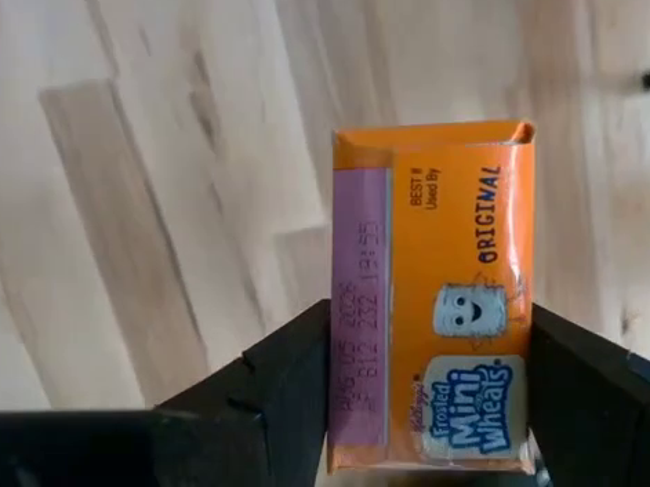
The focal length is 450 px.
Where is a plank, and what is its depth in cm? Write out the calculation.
Position in the image: (133, 250)
Edges: (93, 249), (163, 224)
Size in the image = sqrt((163 - 93)^2 + (249 - 224)^2) = 74 px
Physical size: about 4.2 cm
Depth = focal length * physical size / size in the image = 450 * 4.2 / 74 = 25.5 cm
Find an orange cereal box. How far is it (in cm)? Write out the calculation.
Position in the image: (434, 181)
Edges: (333, 293), (530, 297)
Size in the image = sqrt((530 - 333)^2 + (297 - 293)^2) = 197 px
Physical size: about 3.8 cm
Depth = focal length * physical size / size in the image = 450 * 3.8 / 197 = 8.7 cm
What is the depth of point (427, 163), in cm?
8.4
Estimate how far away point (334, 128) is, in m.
0.256
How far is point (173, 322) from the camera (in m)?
0.266
